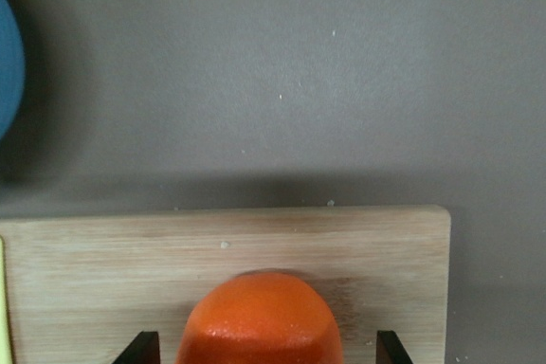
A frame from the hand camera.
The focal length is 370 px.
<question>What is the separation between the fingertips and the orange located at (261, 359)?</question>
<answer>2.6 cm</answer>
